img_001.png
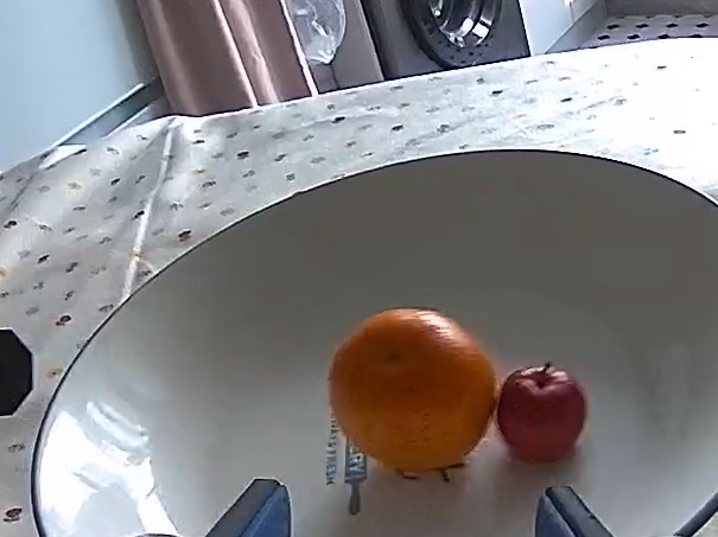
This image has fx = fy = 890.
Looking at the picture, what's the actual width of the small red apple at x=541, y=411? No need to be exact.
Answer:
2 cm
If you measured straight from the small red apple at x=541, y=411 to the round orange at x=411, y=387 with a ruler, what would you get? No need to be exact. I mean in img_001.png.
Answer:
3 cm
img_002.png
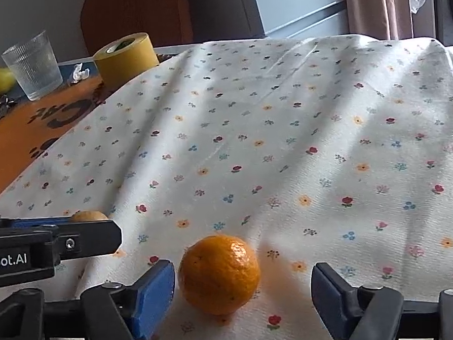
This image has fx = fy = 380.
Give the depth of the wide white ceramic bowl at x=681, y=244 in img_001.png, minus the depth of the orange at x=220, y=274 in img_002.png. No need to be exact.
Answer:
8 cm
